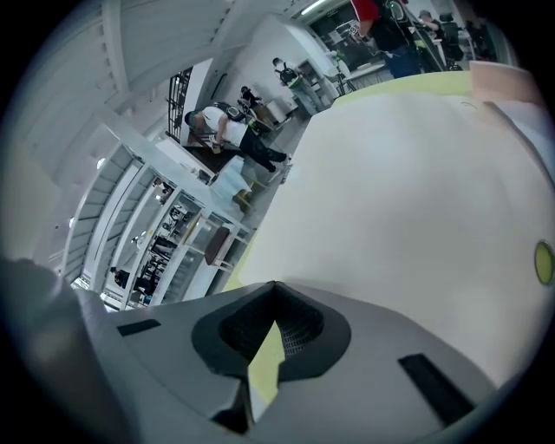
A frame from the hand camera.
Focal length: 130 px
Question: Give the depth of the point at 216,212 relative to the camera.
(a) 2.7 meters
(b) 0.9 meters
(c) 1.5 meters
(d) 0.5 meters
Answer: c

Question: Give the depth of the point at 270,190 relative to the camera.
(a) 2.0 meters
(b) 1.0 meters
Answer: a

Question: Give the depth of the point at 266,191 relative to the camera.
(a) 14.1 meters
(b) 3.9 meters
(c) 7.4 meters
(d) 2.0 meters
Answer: d

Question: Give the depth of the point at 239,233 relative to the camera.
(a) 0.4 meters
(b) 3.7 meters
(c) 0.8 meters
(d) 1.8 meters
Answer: d

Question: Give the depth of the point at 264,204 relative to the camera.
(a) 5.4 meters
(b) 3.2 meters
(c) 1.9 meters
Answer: c

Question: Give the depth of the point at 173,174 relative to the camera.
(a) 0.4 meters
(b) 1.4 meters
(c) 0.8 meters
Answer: b

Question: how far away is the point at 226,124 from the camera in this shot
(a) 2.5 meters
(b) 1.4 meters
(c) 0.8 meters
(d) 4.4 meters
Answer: b

